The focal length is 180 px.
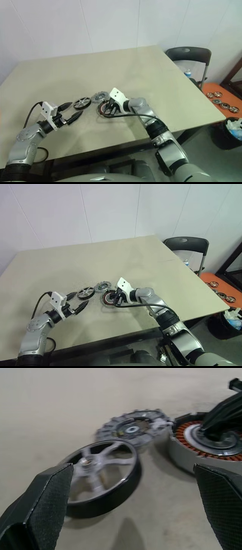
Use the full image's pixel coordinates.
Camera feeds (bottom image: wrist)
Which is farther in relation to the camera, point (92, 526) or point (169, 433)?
point (169, 433)

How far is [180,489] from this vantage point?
0.165 m

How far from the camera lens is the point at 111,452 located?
16.2 centimetres

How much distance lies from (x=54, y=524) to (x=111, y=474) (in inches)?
3.06

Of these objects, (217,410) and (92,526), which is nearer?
(92,526)

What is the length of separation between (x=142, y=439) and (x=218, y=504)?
5.07 inches

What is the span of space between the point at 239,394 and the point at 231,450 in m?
0.059

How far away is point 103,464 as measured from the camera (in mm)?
141

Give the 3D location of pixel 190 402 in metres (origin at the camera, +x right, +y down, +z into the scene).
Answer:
(0.119, -0.096, 0.301)

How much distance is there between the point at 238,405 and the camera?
0.561 ft

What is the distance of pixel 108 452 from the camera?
157mm

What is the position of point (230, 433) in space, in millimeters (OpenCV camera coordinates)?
(120, -27, 194)

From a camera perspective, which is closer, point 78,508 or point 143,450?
point 78,508

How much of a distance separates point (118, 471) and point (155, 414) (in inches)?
4.72

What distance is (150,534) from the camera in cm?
13.4

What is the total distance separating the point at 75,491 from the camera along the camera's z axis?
152 millimetres

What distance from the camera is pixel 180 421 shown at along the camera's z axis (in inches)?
8.41
